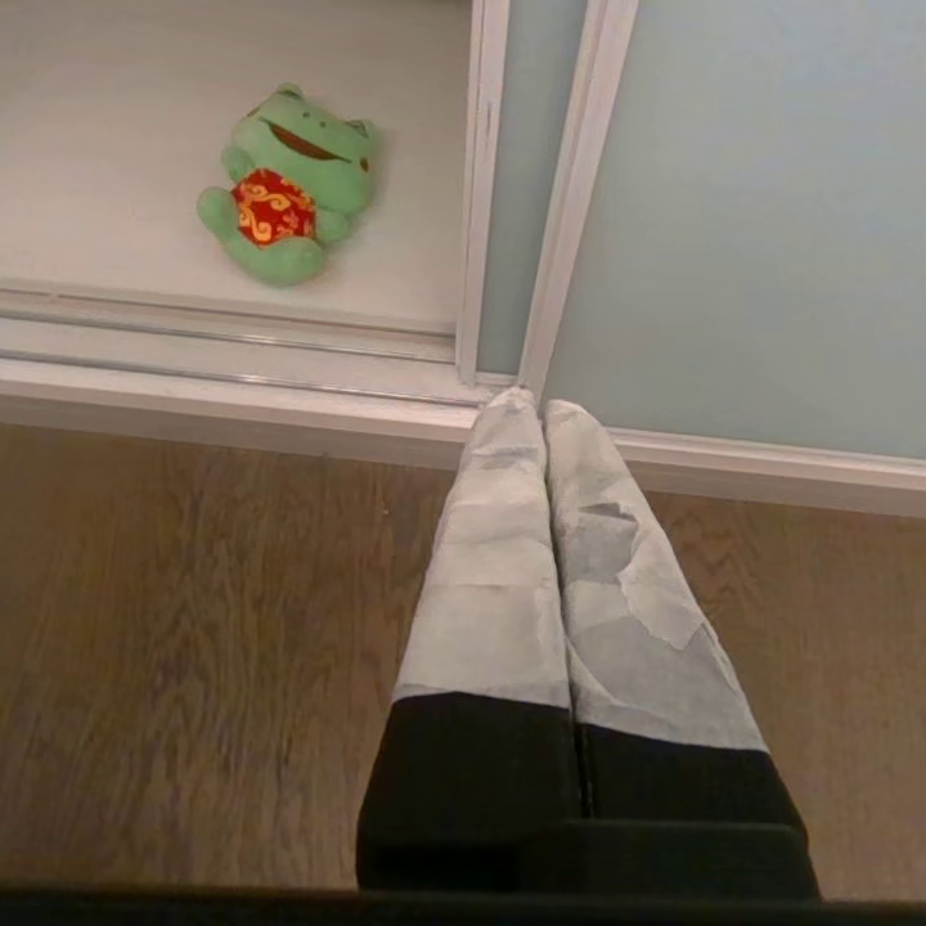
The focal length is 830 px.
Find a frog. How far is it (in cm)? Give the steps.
Location: (297, 156)
Edges: (247, 272), (329, 111)
Span in pixels = √((329 - 247)² + (272 - 111)²) = 181 px
Physical span ≈ 16.2 cm
Distance = focal length × physical span / span in pixels = 830 × 16.2 / 181 = 74.3 cm
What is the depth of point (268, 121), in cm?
71.1
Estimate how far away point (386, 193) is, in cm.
78.7
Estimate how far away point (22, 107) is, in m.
0.813
